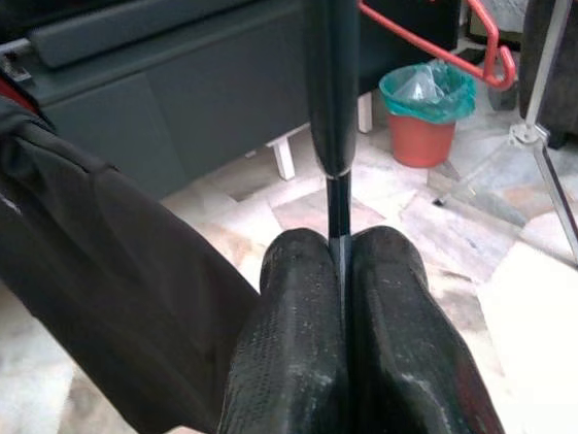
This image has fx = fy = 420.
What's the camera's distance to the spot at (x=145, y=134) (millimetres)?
984 mm.
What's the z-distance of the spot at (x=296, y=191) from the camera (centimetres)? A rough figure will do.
137 cm.
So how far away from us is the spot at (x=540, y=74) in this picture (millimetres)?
808 mm.
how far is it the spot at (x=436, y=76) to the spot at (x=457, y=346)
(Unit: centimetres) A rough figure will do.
141 cm.
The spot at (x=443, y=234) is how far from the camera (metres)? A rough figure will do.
1.11 m.
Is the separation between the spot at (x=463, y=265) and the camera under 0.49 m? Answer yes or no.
No.
